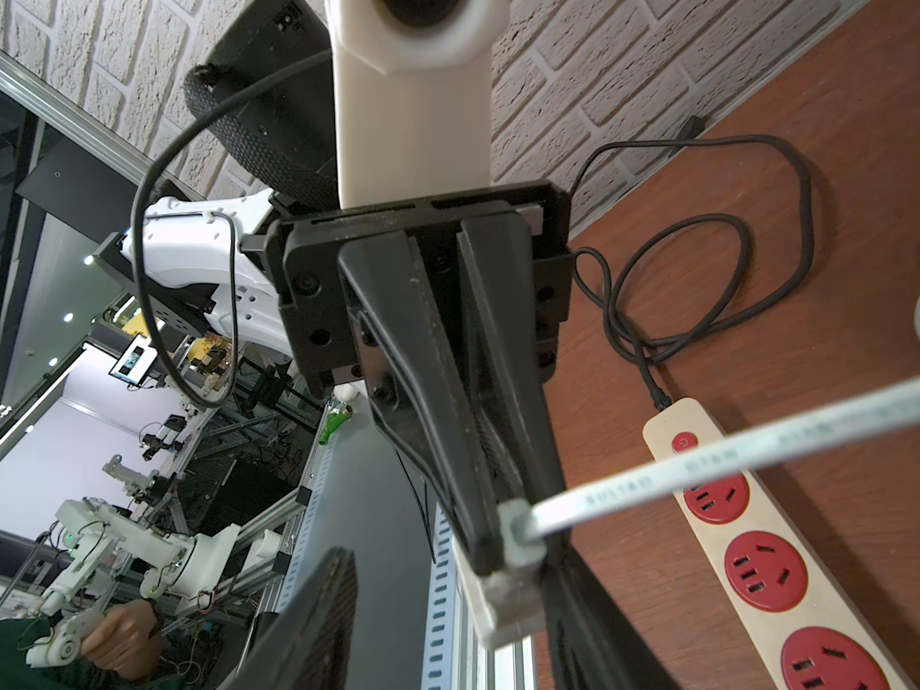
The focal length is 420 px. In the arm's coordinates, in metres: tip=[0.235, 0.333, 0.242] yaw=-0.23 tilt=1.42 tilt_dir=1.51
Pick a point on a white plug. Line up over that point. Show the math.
White plug: pixel (503, 601)
Spot straight below the gripper: (478, 582)
Error right in the picture: about 0.006 m
Error up in the picture: about -0.005 m
Picture right, in the arm's axes = (cos(yaw), sin(yaw)) = (cos(-0.23), sin(-0.23)) = (0.974, -0.228)
Picture up, in the arm's axes = (-sin(yaw), cos(yaw)) = (0.228, 0.974)
Move = error right * picture right + error up * picture up = 0.006 * (0.974, -0.228) + (-0.005) * (0.228, 0.974) = (0.005, -0.006) m
Goal = tip + move = (0.235, 0.333) + (0.005, -0.006) = (0.240, 0.327) m
Length of the move = sqrt(0.005^2 + (-0.006)^2) = 0.008 m
Lined up before moving (within 0.02 m)? 0.008 < 0.02, so yes
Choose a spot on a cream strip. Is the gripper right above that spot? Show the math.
Cream strip: pixel (713, 548)
Spot straight below the gripper: (478, 582)
Error right in the picture: about -0.005 m (as if seen from straight overhead; perspective puts the point's pixel right of the landing spot)
Error up in the picture: about 0.073 m
Picture right, in the arm's axes = (cos(yaw), sin(yaw)) = (cos(-0.23), sin(-0.23)) = (0.974, -0.228)
Picture up, in the arm's axes = (-sin(yaw), cos(yaw)) = (0.228, 0.974)
Move = error right * picture right + error up * picture up = -0.005 * (0.974, -0.228) + 0.073 * (0.228, 0.974) = (0.012, 0.072) m
Goal = tip + move = (0.235, 0.333) + (0.012, 0.072) = (0.247, 0.405) m
Length of the move = sqrt(0.012^2 + 0.072^2) = 0.073 m
Lined up (within 0.02 m)? 0.073 >= 0.02, so no
